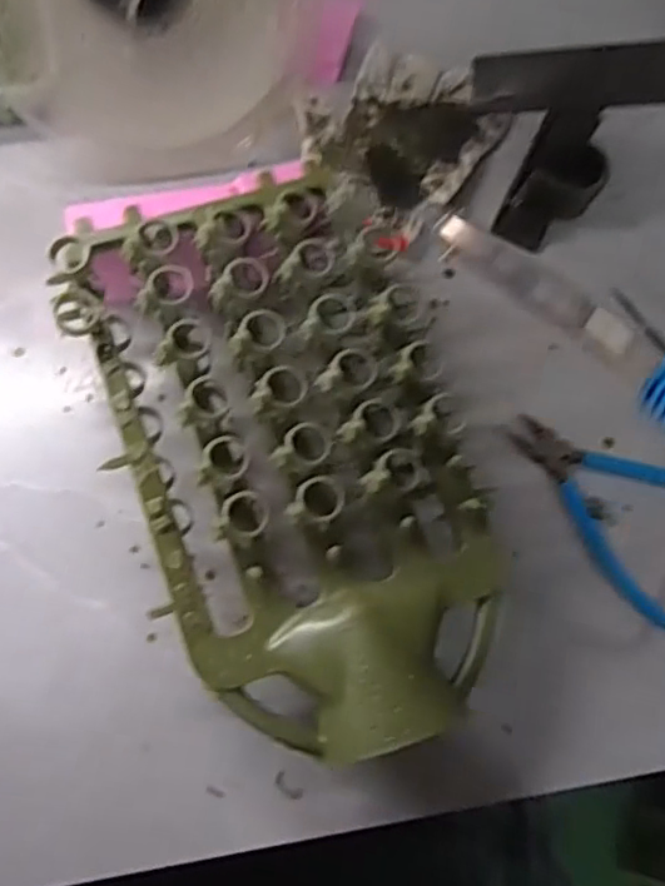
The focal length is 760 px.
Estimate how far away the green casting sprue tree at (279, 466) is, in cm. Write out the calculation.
Endpoints: (142, 199), (362, 760)
True size: about 35.8 cm
Size in the image = sqrt((362 - 142)^2 + (760 - 199)^2) = 603 px
Depth = focal length * true size / size in the image = 760 * 35.8 / 603 = 45.1 cm
